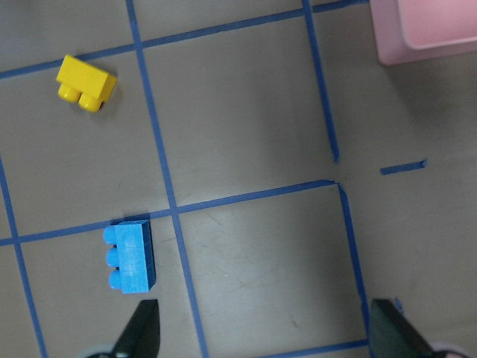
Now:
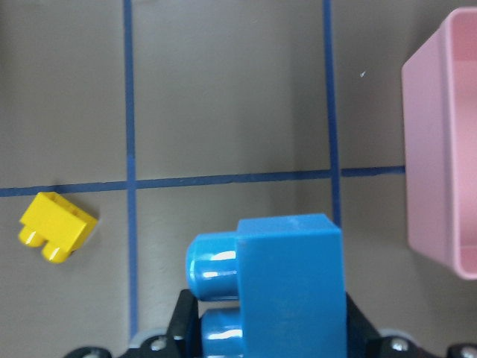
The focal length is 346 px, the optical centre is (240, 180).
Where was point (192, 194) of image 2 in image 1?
[189, 46]
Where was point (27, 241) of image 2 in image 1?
[65, 95]
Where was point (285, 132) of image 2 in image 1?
out of view
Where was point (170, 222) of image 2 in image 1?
[174, 72]
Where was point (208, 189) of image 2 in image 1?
[202, 40]
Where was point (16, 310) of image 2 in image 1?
[65, 159]
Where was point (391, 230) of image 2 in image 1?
[362, 53]
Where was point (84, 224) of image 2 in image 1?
[105, 75]
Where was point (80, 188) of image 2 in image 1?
[98, 54]
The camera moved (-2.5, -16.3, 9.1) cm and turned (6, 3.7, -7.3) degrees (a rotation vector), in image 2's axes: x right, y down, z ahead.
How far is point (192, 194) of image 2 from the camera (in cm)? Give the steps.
In image 1: (189, 46)
Lens distortion: small
Without the rotation = (189, 46) rotated by (-6, -3.7, 7.3) degrees = (183, 78)
Parallax in y = 78 - 194 = -116 px
Pixels from centre = 78 - 180 = -102 px
Depth = (focal length · move down - pixels from centre · move ahead) / parallax = (346 · (-16.3) - (-102) · 9.1) / (-116) = (-5639.8 - (-928.2)) / (-116) = -4711.6 / (-116) = 40.6 cm
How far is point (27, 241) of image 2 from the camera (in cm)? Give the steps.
In image 1: (65, 95)
Lens distortion: small
Without the rotation = (65, 95) rotated by (-6, -3.7, 7.3) degrees = (51, 107)
Parallax in y = 107 - 241 = -134 px
Pixels from centre = 107 - 180 = -73 px
Depth = (focal length · move down - pixels from centre · move ahead) / parallax = (346 · (-16.3) - (-73) · 9.1) / (-134) = (-5639.8 - (-664.3)) / (-134) = -4975.5 / (-134) = 37.1 cm
